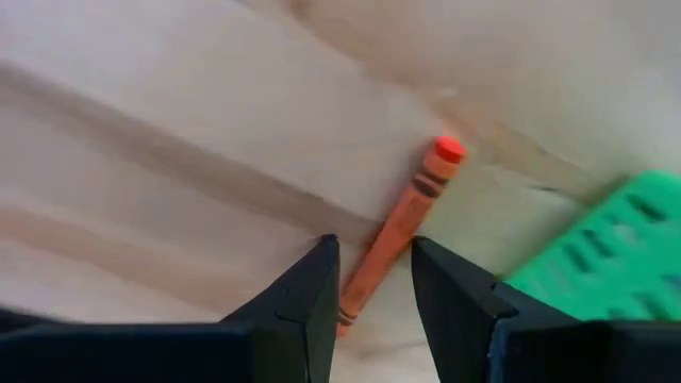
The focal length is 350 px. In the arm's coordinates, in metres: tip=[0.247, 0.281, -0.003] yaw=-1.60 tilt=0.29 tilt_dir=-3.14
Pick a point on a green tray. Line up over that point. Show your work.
Green tray: at (596, 255)
Spot straight below the gripper: (380, 249)
Offset right in the image ≈ 0.059 m
Offset up in the image ≈ 0.009 m
Image right, in the arm's axes = (cos(yaw), sin(yaw)) = (cos(-1.60), sin(-1.60)) = (-0.029, -1.000)
Image up, in the arm's axes = (-sin(yaw), cos(yaw)) = (1.000, -0.029)
Move = offset right × image right + offset up × image up = 0.059 × (-0.029, -1.000) + 0.009 × (1.000, -0.029) = (0.007, -0.059) m
Target = tip + move = (0.247, 0.281) + (0.007, -0.059) = (0.254, 0.222) m
Length of the move = √(0.007² + (-0.059)²) = 0.059 m
Lined up to begin with (within 0.02 m)? 0.059 ≥ 0.02, so no
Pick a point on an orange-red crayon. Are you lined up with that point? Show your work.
Orange-red crayon: at (395, 234)
Spot straight below the gripper: (380, 249)
Offset right in the image ≈ 0.004 m
Offset up in the image ≈ 0.006 m
Image right, in the arm's axes = (cos(yaw), sin(yaw)) = (cos(-1.60), sin(-1.60)) = (-0.029, -1.000)
Image up, in the arm's axes = (-sin(yaw), cos(yaw)) = (1.000, -0.029)
Move = offset right × image right + offset up × image up = 0.004 × (-0.029, -1.000) + 0.006 × (1.000, -0.029) = (0.006, -0.004) m
Target = tip + move = (0.247, 0.281) + (0.006, -0.004) = (0.253, 0.277) m
Length of the move = √(0.006² + (-0.004)²) = 0.007 m
Lined up (within 0.02 m)? 0.007 < 0.02, so yes
